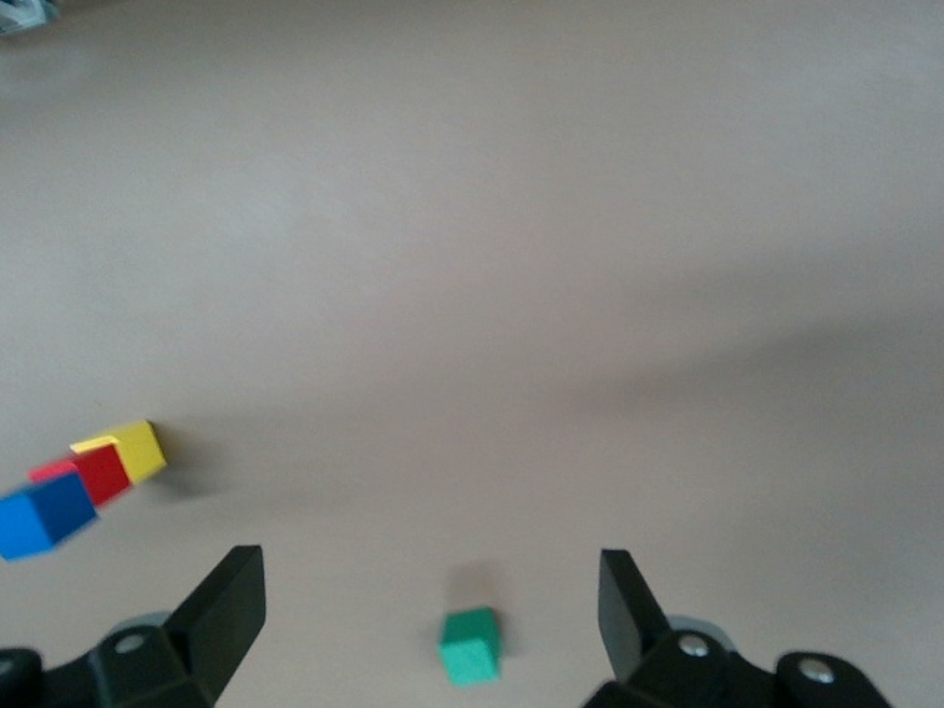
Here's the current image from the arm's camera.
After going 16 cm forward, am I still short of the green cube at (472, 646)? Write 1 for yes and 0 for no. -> 1
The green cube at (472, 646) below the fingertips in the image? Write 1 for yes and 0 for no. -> 1
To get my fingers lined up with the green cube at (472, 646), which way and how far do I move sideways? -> 1.1 cm to the right
